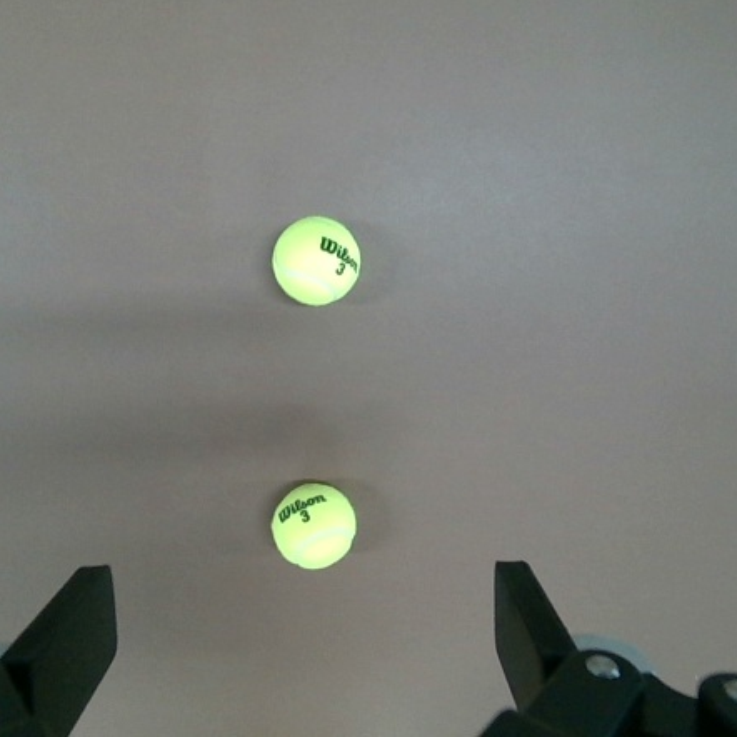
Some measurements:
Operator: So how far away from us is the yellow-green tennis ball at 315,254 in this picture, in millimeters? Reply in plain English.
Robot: 473 mm or so.
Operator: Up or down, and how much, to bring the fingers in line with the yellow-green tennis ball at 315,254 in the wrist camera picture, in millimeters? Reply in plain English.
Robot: Looks like 86 mm up.
